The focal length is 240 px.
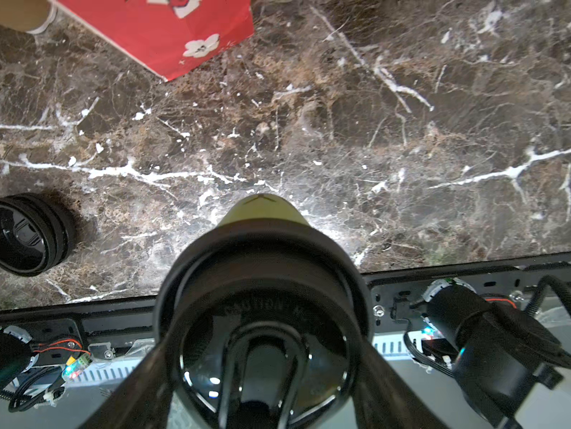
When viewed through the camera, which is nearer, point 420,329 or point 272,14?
point 272,14

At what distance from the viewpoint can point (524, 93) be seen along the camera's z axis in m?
0.299

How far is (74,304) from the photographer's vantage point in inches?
12.38

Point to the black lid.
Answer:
(266, 304)

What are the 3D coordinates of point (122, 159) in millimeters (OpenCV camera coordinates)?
(-201, -62, 275)

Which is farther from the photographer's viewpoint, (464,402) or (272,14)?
(464,402)

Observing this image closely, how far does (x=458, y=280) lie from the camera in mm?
334

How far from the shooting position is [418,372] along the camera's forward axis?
37.5cm

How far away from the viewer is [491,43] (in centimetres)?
28.3

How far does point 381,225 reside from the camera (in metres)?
0.323

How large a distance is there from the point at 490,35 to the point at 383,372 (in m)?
0.359

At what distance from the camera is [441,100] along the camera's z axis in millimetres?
293

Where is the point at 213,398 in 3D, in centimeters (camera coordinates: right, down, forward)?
(-2.6, 6.0, 8.2)

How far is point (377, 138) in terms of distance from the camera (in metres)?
0.296

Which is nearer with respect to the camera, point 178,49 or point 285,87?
point 178,49

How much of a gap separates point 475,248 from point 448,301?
0.082 m

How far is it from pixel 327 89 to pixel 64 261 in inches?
15.70

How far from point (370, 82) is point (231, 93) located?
0.158 metres
